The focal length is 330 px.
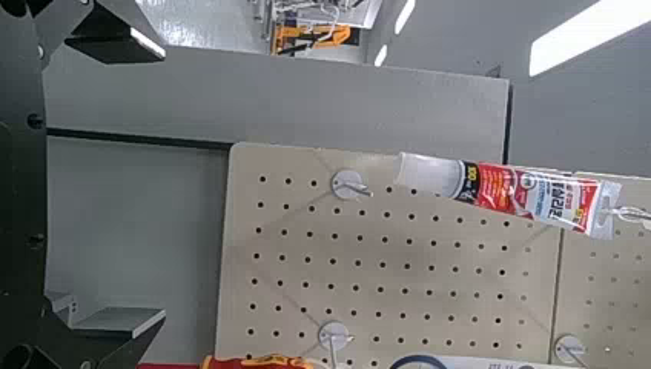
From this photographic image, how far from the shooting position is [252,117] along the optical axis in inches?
16.33

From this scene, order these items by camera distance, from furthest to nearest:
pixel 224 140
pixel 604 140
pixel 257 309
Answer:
pixel 604 140
pixel 224 140
pixel 257 309

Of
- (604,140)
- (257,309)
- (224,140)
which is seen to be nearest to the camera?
(257,309)

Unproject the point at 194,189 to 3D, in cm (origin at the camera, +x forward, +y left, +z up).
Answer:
(39.9, 16.0, -0.2)

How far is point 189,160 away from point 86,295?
0.20 meters

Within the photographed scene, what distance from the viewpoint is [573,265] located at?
0.40 metres

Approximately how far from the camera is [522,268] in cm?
39.3

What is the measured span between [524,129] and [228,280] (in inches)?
64.67

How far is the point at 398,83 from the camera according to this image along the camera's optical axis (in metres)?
0.42

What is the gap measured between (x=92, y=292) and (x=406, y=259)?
375 millimetres

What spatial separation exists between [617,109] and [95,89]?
82.80 inches

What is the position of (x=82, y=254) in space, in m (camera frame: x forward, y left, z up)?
(0.395, 0.293, -0.079)

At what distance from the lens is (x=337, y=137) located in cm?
42.0

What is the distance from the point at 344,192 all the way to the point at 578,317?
32.1 centimetres

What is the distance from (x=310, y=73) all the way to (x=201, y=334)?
349 mm

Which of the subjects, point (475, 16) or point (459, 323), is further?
point (475, 16)

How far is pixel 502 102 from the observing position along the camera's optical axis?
43.3 centimetres

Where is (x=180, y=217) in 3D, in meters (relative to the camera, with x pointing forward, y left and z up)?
(0.400, 0.177, -0.035)

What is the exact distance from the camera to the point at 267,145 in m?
0.38

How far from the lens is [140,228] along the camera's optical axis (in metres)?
0.40

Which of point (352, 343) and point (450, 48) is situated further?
point (450, 48)

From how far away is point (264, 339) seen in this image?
1.240 ft

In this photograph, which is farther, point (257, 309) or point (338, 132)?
point (338, 132)
